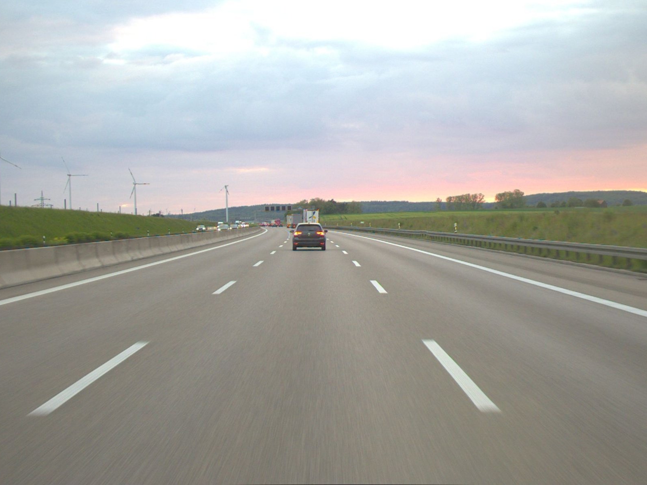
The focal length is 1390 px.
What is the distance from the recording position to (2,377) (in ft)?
42.8

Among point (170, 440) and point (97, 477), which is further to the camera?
point (170, 440)

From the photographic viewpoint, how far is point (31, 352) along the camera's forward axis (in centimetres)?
1560

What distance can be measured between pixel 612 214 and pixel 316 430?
5131cm

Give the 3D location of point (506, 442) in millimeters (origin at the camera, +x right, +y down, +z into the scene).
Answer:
(1227, 1331, 9281)

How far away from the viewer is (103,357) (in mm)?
14864

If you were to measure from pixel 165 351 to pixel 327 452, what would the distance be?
22.9ft

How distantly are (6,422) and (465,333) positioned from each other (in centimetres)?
871

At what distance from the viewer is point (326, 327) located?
18.7 metres

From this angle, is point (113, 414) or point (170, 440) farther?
point (113, 414)

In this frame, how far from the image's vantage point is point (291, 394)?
11.8 meters

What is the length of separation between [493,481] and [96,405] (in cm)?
426

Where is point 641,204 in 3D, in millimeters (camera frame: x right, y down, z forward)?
(13056, -1536, 56630)

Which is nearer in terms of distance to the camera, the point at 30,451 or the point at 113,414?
the point at 30,451

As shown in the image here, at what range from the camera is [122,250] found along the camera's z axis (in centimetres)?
4689

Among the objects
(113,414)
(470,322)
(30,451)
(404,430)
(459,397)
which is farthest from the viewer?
(470,322)

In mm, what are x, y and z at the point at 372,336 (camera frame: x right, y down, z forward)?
(617, 1185, 17533)

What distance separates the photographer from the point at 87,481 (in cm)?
799

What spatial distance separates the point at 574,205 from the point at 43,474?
62.9 metres

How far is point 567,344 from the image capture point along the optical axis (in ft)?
54.2

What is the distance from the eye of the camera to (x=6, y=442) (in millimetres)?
9316

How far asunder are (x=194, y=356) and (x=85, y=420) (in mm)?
4914

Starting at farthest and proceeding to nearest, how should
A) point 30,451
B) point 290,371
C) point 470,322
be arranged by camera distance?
point 470,322
point 290,371
point 30,451
